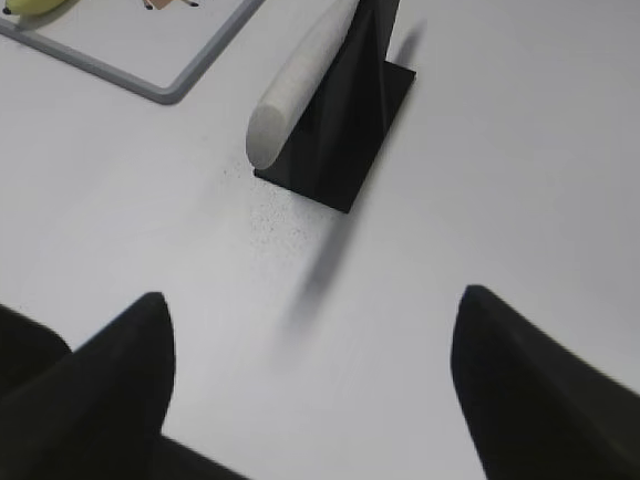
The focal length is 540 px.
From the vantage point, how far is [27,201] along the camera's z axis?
385 millimetres

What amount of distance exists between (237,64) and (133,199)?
0.153 metres

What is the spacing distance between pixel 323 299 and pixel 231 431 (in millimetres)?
100

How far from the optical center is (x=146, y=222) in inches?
15.16

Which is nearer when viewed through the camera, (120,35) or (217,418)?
(217,418)

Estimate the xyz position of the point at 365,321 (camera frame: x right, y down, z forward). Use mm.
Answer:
(31, 54, 363)

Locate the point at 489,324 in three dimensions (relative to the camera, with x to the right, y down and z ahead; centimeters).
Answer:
(3.1, 1.5, 10.0)

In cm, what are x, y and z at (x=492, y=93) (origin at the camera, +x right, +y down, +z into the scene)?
(14.8, -12.6, 46.2)

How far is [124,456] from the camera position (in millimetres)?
93

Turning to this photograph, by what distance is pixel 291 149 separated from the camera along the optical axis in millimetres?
357

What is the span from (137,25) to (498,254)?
0.352 m

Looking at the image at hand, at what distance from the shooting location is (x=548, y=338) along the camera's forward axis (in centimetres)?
9.6

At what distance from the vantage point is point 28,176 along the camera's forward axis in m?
0.395

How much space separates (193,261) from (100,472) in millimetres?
296

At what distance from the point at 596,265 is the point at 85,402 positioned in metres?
0.390

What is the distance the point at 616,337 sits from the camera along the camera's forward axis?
36.9cm

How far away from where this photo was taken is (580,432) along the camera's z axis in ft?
0.230

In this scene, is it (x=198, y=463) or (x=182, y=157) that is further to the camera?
(x=182, y=157)

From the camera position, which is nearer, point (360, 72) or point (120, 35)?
point (360, 72)

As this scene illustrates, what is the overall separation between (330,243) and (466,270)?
0.321ft

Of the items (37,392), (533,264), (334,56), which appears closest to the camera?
(37,392)

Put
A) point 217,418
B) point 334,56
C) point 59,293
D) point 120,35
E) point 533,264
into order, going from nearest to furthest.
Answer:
point 334,56 → point 217,418 → point 59,293 → point 533,264 → point 120,35

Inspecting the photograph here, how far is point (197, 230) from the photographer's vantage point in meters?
0.385
